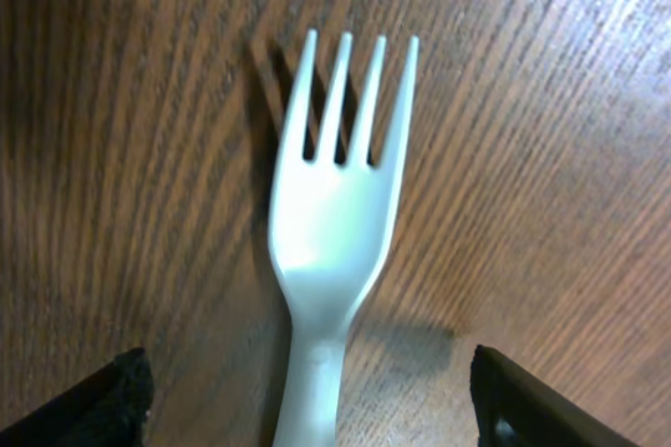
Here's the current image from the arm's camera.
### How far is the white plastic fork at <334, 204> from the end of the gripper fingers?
4.2 centimeters

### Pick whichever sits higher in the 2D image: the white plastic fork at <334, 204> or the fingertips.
the white plastic fork at <334, 204>

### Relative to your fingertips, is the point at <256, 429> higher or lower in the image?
lower

